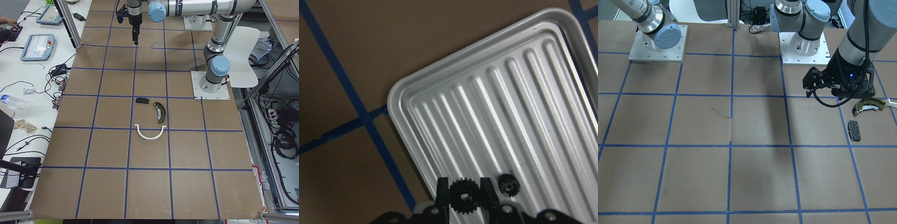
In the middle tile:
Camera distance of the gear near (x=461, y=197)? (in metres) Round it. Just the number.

0.15

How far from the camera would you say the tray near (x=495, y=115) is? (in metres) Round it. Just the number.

0.23

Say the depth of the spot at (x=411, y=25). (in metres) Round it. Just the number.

0.22

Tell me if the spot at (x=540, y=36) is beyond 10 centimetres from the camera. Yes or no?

yes

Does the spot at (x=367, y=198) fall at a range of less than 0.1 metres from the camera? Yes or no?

no

